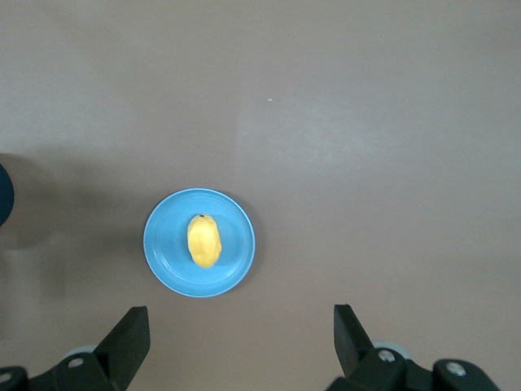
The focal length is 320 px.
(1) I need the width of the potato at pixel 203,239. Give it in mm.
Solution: 55 mm.
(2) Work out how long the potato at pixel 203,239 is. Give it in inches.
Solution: 3.6 in.
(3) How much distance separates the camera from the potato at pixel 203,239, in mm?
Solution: 516 mm.
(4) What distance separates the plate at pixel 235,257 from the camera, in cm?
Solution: 57.6 cm.
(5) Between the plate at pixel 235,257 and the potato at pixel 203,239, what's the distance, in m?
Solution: 0.086 m.
